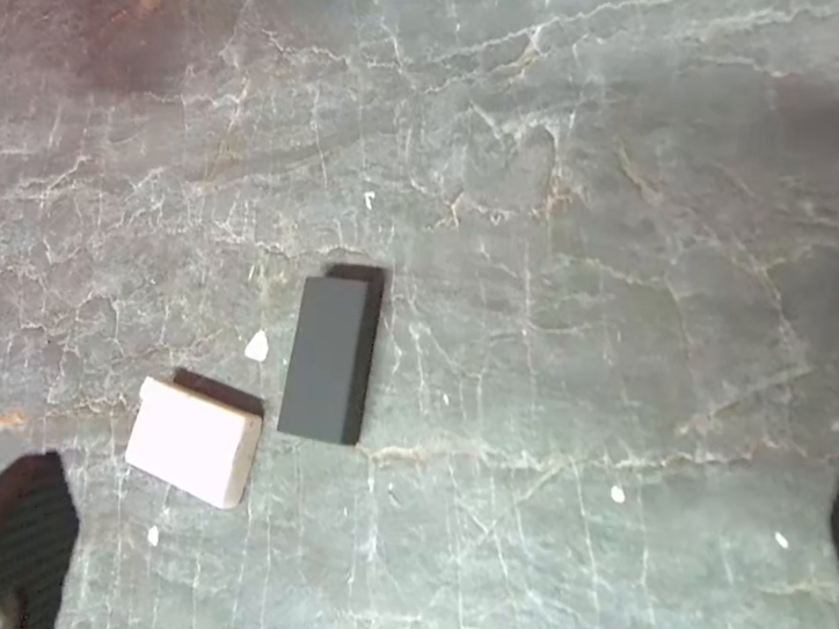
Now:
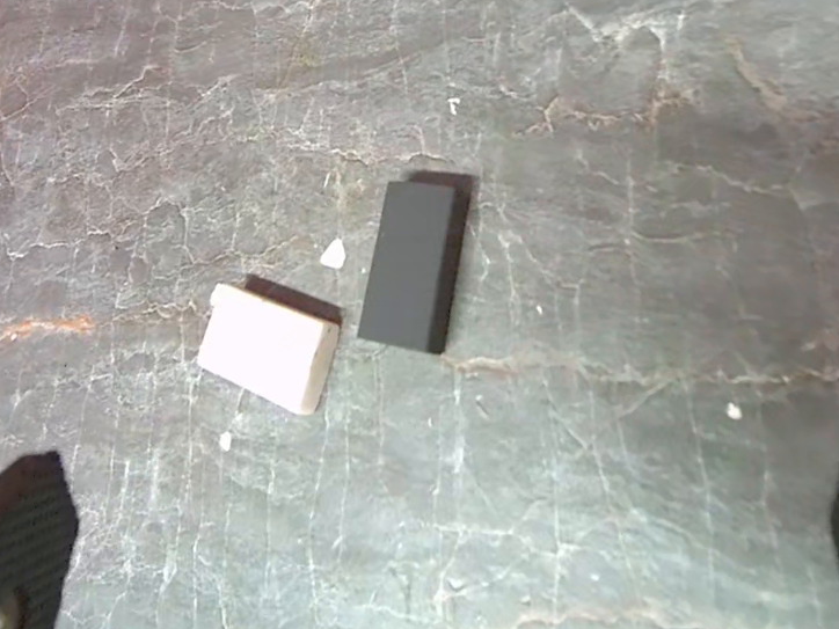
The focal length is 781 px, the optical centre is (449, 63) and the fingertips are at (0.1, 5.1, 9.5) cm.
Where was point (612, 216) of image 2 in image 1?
[511, 307]
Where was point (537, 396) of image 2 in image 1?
[443, 484]
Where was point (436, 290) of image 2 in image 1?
[351, 381]
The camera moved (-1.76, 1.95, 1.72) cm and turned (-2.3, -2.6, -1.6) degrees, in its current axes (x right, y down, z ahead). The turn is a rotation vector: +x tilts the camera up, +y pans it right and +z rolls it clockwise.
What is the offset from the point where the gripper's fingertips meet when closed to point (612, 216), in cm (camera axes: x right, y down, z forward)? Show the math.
In image 1: (511, 307)
Lens distortion: small
Without the rotation = (511, 307) rotated by (2.3, 2.6, 1.6) degrees = (540, 276)
Disparity in x = 540 - 612 = -72 px
Pixels from centre = 540 - 449 = 91 px
Depth = (focal length * move right - pixels from centre * move ahead) / disparity = (781 * (-1.76) - 91 * 1.72) / (-72) = (-1374.56 - 156.52) / (-72) = -1531.08 / (-72) = 21.3 cm
Right of the camera ~ 4.4 cm
Down from the camera ~ 3.9 cm
Offset = (right, down, depth) - fingertips = (4.4, 3.9, 21.3) - (0.1, 5.1, 9.5) = (4.3, -1.2, 11.8) cm
Would closing now pinch that exact spot? no
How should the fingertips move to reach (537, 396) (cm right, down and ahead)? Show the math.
In image 1: (443, 484)
Lens distortion: small
Without the rotation = (443, 484) rotated by (2.3, 2.6, 1.6) degrees = (467, 445)
Disparity in x = 467 - 537 = -70 px
Pixels from centre = 467 - 449 = 18 px
Depth = (focal length * move right - pixels from centre * move ahead) / disparity = (781 * (-1.76) - 18 * 1.72) / (-70) = (-1374.56 - 30.96) / (-70) = -1405.52 / (-70) = 20.1 cm
Right of the camera ~ 2.2 cm
Down from the camera ~ 8.0 cm
Offset = (right, down, depth) - fingertips = (2.2, 8.0, 20.1) - (0.1, 5.1, 9.5) = (2.1, 2.9, 10.6) cm
Would closing now pinch that exact spot? no
